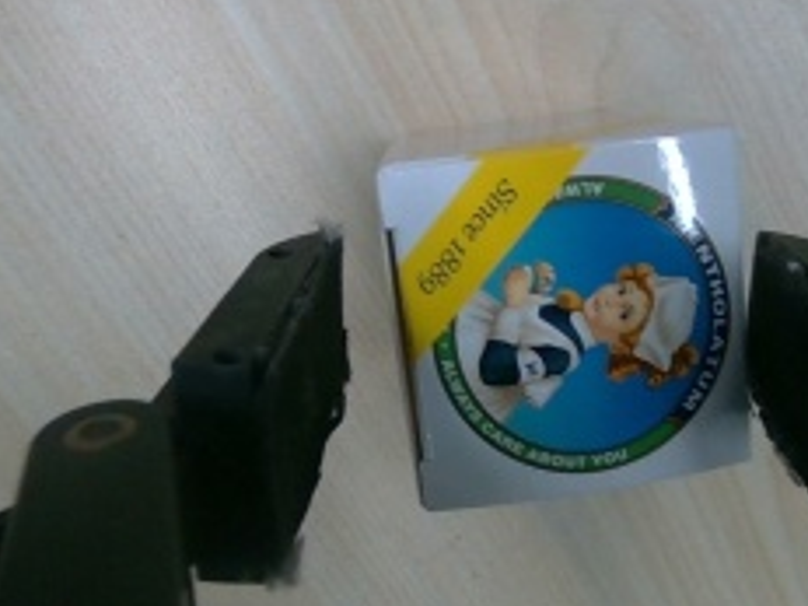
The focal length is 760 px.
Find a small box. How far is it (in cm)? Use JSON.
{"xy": [564, 222], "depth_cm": 10.5}
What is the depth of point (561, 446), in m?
0.110
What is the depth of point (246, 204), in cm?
15.4
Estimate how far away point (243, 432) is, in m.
0.069
